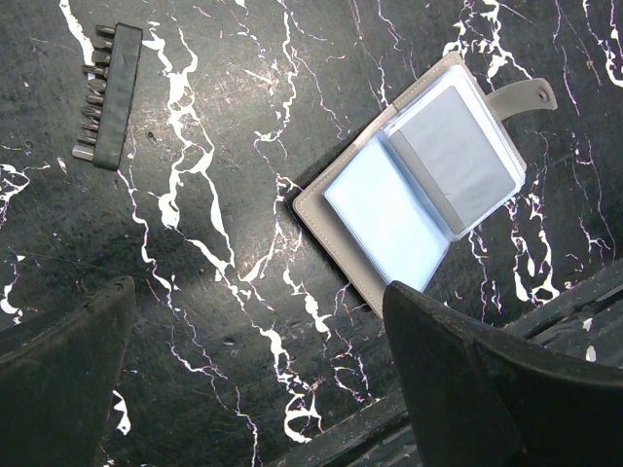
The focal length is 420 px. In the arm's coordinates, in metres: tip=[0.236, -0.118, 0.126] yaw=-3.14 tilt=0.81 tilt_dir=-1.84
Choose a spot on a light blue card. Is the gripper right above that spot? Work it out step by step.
Light blue card: at (384, 222)
Going straight down, the gripper lands at: (208, 247)
Offset right in the picture ≈ 0.106 m
Offset up in the picture ≈ 0.016 m
Picture right, in the arm's axes = (cos(yaw), sin(yaw)) = (cos(-3.14), sin(-3.14)) = (-1.000, -0.002)
Picture up, in the arm's axes = (-sin(yaw), cos(yaw)) = (0.002, -1.000)
Move = offset right × picture right + offset up × picture up = 0.106 × (-1.000, -0.002) + 0.016 × (0.002, -1.000) = (-0.106, -0.016) m
New position = tip + move = (0.236, -0.118) + (-0.106, -0.016) = (0.130, -0.134) m
Distance to move = √((-0.106)² + (-0.016)²) = 0.107 m
Lined up (within 0.02 m)? 0.107 ≥ 0.02, so no
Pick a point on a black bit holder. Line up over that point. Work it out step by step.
Black bit holder: at (107, 97)
Going straight down, the gripper lands at: (208, 247)
Offset right in the picture ≈ -0.055 m
Offset up in the picture ≈ 0.085 m
Picture right, in the arm's axes = (cos(yaw), sin(yaw)) = (cos(-3.14), sin(-3.14)) = (-1.000, -0.002)
Picture up, in the arm's axes = (-sin(yaw), cos(yaw)) = (0.002, -1.000)
Move = offset right × picture right + offset up × picture up = -0.055 × (-1.000, -0.002) + 0.085 × (0.002, -1.000) = (0.055, -0.085) m
New position = tip + move = (0.236, -0.118) + (0.055, -0.085) = (0.291, -0.203) m
Distance to move = √(0.055² + (-0.085)²) = 0.101 m
Already lined up (within 0.02 m)? 0.101 ≥ 0.02, so no
